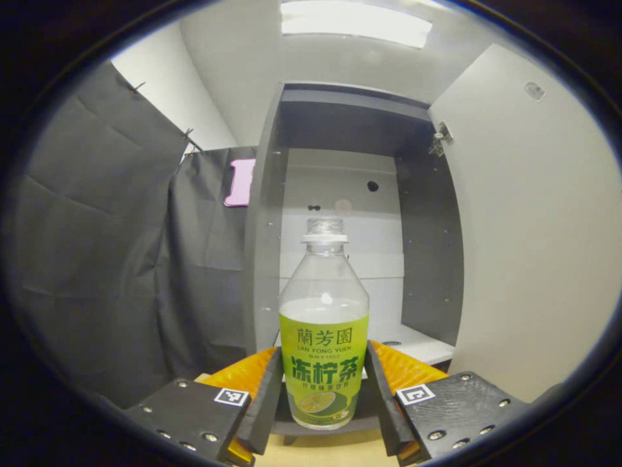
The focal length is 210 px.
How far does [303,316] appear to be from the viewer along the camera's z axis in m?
0.110

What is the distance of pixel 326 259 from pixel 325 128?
0.515m

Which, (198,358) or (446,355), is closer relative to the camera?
(446,355)

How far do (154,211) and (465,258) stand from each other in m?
1.264

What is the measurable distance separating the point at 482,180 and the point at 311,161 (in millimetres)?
492

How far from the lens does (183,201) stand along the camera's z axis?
976 millimetres

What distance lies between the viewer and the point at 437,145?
14.94 inches

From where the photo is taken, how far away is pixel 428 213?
1.469 feet

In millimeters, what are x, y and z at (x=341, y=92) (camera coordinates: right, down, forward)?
(70, -391, 390)

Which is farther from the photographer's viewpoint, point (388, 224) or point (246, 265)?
point (388, 224)

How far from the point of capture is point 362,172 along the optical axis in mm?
626

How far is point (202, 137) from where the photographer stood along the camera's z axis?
182.5 cm

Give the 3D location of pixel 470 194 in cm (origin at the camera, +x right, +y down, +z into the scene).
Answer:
(29.0, -8.2, 28.8)

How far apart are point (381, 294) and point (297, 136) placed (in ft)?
1.902

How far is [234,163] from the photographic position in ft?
3.718

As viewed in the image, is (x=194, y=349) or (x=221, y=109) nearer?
(x=194, y=349)

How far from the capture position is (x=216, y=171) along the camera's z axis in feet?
3.638

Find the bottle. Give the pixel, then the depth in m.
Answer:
[323,324], 0.105 m
